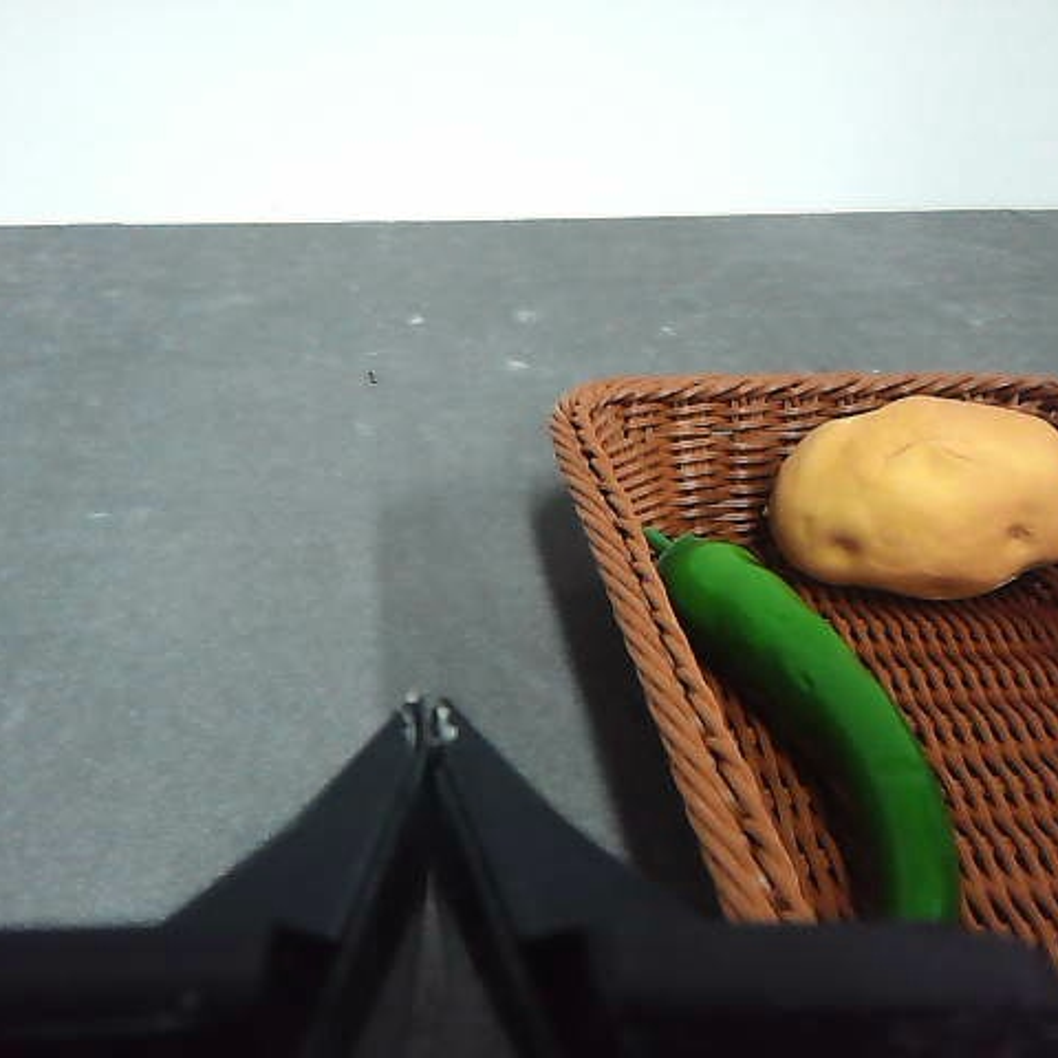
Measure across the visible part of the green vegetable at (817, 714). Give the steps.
True size ≈ 3.2 cm
Edges: (777, 740), (876, 678)
Size in pixels = √((876 − 777)² + (740 − 678)²) = 117 px
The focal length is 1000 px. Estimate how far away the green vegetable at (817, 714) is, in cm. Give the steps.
Distance from the camera = focal length × true size / size in pixels = 1000 × 3.2 / 117 = 27.4 cm
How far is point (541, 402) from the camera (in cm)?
48.8
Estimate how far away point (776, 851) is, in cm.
19.3
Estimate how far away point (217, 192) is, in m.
0.721
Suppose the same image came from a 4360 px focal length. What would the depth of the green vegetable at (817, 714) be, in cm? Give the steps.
Distance from the camera = focal length × true size / size in pixels = 4360 × 3.2 / 117 = 119.2 cm
